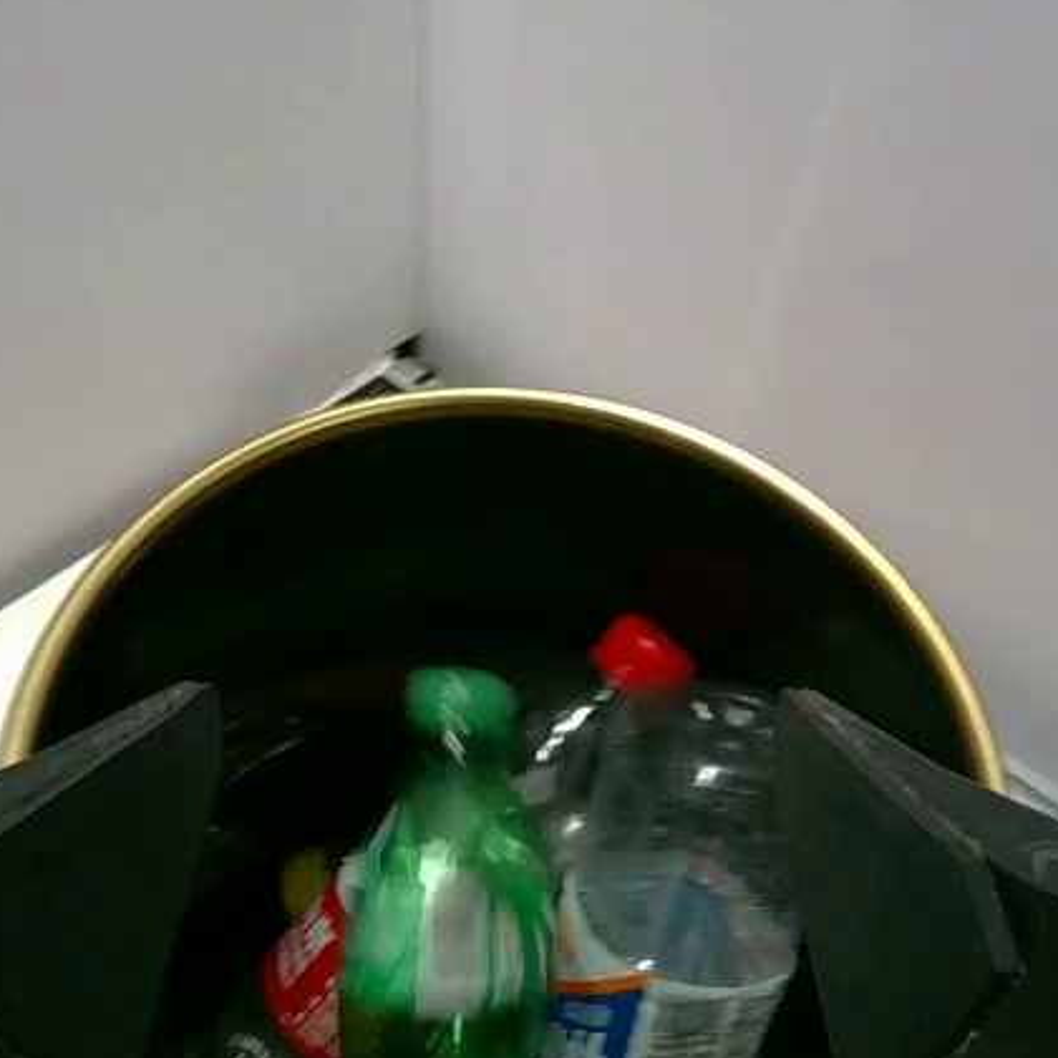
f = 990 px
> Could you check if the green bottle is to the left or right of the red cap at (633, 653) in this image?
Left.
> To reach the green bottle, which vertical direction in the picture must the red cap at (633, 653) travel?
Down.
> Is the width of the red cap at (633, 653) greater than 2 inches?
No.
